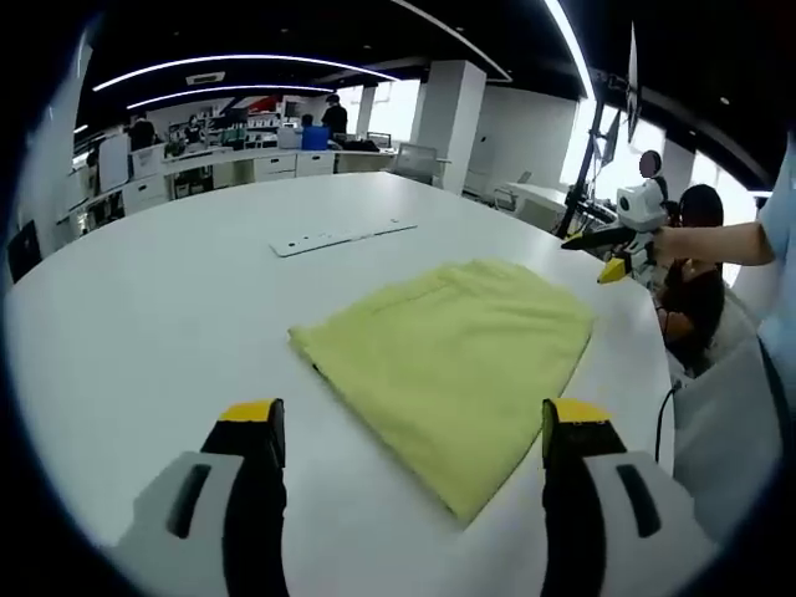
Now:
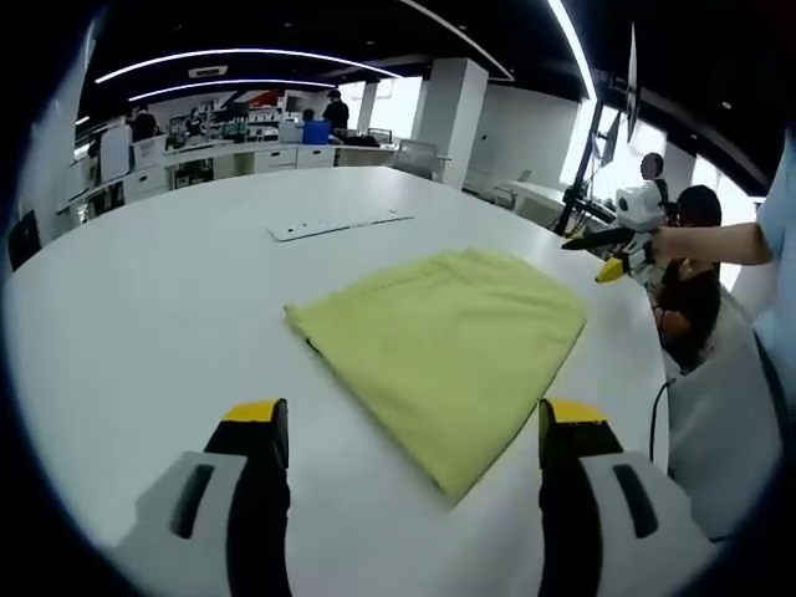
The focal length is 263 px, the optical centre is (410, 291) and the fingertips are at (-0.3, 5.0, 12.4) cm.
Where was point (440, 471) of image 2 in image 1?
[450, 495]
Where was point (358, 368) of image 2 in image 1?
[365, 392]
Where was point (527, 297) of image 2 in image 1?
[534, 311]
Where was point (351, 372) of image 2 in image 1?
[358, 396]
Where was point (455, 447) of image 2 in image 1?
[465, 470]
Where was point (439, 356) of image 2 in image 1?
[447, 376]
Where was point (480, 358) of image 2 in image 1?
[488, 377]
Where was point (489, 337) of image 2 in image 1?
[496, 354]
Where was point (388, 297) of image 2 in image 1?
[394, 316]
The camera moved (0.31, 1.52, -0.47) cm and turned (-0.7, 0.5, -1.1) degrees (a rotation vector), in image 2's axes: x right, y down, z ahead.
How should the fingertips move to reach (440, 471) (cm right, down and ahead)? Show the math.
Same point in image 1: (450, 495)
Lens distortion: too large to triangulate
Depth: about 13.4 cm
Right of the camera: about 1.9 cm
Down from the camera: about 11.1 cm
Offset = (right, down, depth) - fingertips = (1.9, 11.1, 13.4) - (-0.3, 5.0, 12.4) = (2.2, 6.1, 1.0) cm
Between the fingers? no
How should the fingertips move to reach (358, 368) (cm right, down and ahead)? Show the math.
Same point in image 1: (365, 392)
Lens distortion: too large to triangulate
Depth: about 18.8 cm
Right of the camera: about -3.8 cm
Down from the camera: about 5.8 cm
Offset = (right, down, depth) - fingertips = (-3.8, 5.8, 18.8) - (-0.3, 5.0, 12.4) = (-3.5, 0.8, 6.4) cm
Between the fingers? no
